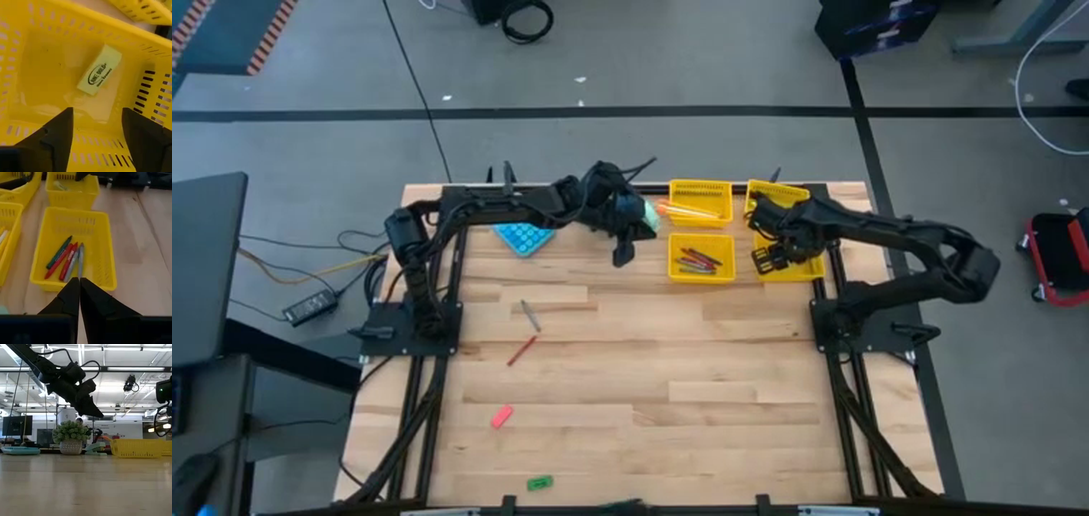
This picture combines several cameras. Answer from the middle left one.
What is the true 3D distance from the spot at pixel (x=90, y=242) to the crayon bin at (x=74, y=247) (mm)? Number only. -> 37
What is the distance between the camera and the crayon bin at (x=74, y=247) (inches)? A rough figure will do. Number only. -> 11
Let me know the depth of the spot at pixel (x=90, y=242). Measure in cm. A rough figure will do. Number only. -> 31
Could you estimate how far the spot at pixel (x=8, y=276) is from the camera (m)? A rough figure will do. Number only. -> 0.24
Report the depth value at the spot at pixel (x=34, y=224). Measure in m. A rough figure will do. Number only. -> 0.32
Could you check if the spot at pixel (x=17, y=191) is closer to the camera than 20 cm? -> no
